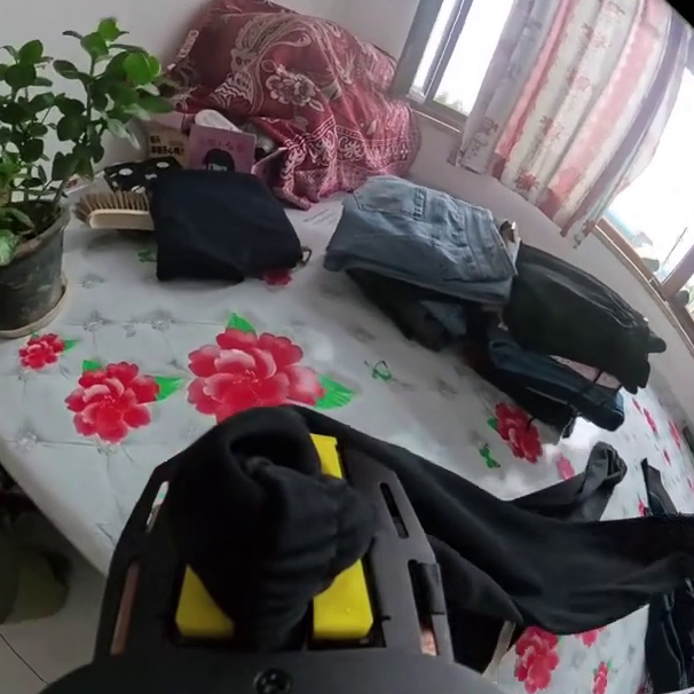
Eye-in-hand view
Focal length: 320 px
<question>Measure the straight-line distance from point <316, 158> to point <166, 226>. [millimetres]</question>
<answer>Approximately 562 mm</answer>
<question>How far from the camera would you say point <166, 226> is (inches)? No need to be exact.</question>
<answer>Approximately 22 in</answer>
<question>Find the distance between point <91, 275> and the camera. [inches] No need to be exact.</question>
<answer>Approximately 20 in</answer>
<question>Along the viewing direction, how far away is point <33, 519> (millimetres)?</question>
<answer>Approximately 675 mm</answer>
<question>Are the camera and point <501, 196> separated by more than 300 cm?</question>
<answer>No</answer>
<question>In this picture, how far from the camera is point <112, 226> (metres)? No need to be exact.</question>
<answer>Approximately 0.57 m</answer>
